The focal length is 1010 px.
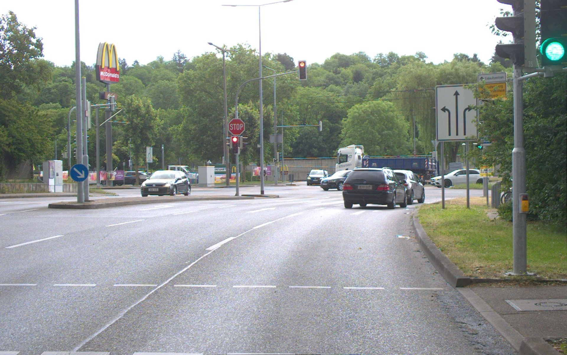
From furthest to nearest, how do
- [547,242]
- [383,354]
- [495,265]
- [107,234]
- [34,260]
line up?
[107,234], [547,242], [34,260], [495,265], [383,354]

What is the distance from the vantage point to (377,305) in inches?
424

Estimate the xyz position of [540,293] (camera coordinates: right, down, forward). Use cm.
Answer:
(289, 132, 1129)

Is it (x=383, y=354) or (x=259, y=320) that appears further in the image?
(x=259, y=320)

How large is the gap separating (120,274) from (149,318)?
3.53 m

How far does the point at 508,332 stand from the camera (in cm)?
882

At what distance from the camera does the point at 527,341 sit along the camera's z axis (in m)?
8.38

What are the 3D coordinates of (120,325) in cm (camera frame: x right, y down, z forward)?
(-146, 136, 916)

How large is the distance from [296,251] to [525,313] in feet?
23.6

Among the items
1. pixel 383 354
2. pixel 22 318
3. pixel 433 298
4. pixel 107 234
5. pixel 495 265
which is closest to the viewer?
pixel 383 354

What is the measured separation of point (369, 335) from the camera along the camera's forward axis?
886 centimetres

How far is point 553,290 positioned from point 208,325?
4458mm

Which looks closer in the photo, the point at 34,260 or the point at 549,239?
the point at 34,260

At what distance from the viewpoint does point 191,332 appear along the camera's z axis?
28.9 feet

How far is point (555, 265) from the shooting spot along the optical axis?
522 inches

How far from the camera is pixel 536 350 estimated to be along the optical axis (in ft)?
24.6

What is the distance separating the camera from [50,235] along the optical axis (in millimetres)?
19381

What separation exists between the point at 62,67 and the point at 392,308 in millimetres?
51879

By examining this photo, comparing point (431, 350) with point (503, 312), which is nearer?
point (431, 350)

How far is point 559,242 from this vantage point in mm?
17183

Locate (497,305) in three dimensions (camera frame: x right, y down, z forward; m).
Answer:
(2.21, 1.34, 10.37)

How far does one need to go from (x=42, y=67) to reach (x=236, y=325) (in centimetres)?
5179

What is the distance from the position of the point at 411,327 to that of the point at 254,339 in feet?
5.44
